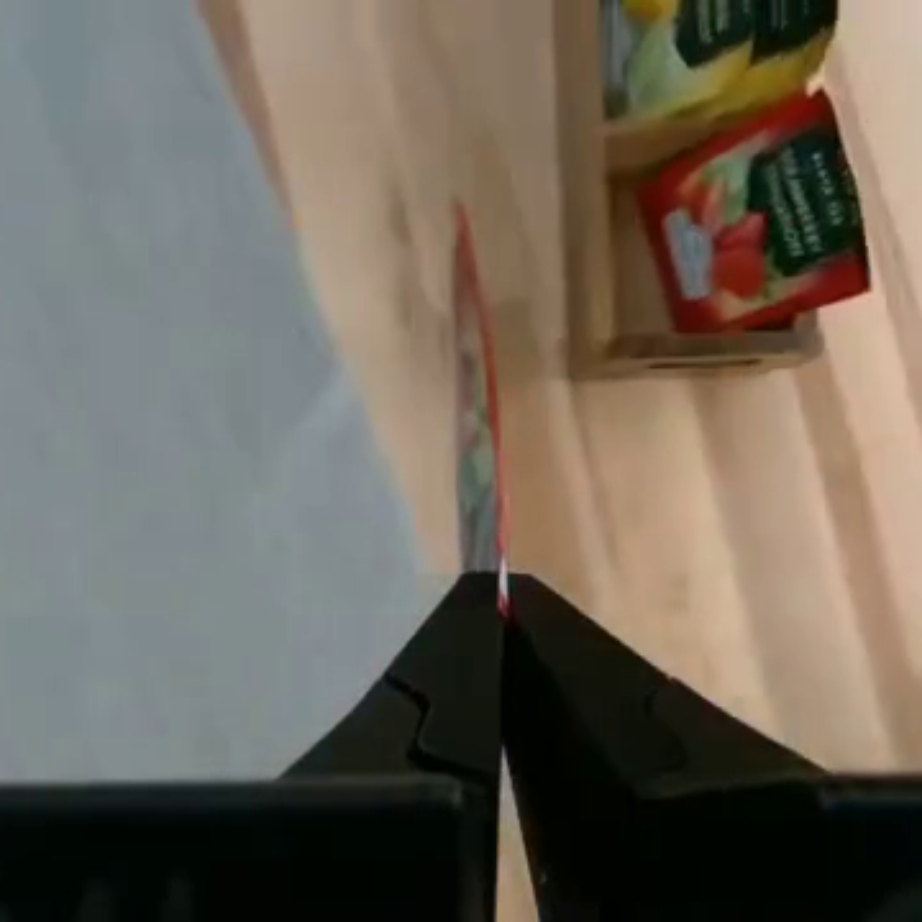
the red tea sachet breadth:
7 cm
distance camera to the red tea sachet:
28 cm
